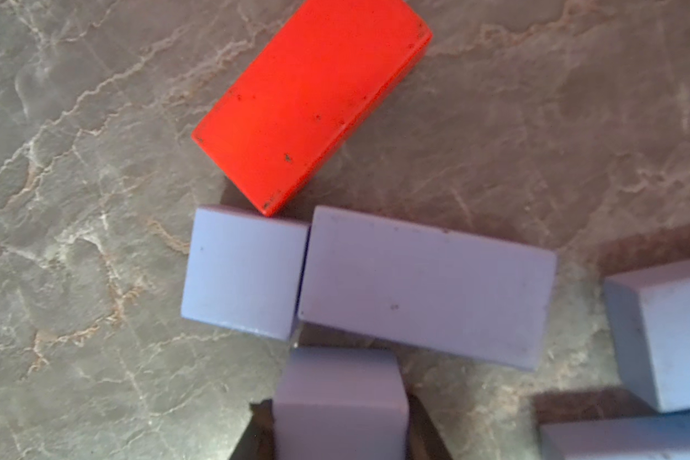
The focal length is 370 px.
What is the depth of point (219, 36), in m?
0.111
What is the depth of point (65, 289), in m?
0.118
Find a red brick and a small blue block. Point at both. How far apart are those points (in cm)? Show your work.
Red brick: at (313, 83), depth: about 9.5 cm
Small blue block: at (340, 438), depth: about 8.0 cm
Offset across the image: about 7.6 cm
Depth offset = 9.5 - 8.0 = 1.5 cm
Total distance = sqrt(offset across the image^2 + depth offset^2) = sqrt(7.6^2 + 1.5^2) = 7.7 cm
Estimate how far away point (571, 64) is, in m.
0.102
